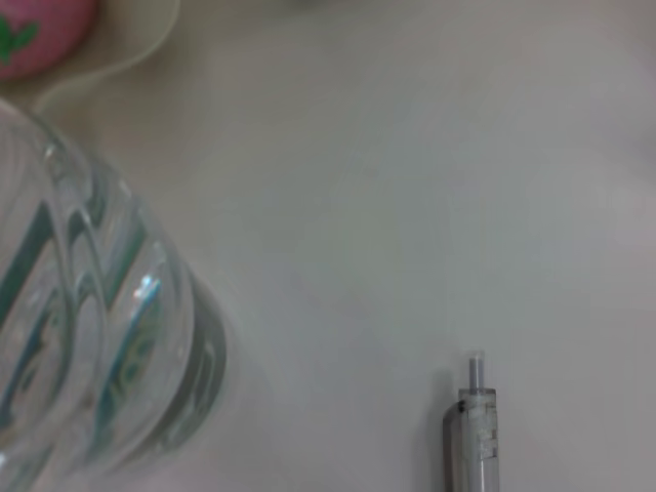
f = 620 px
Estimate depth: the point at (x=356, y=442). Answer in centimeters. 19.2
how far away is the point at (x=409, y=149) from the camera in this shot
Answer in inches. 8.5
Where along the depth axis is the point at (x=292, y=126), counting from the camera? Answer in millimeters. 218
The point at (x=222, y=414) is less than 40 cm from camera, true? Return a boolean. True
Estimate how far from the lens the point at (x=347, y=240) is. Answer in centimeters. 20.8
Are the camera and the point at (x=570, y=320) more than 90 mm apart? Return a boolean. True
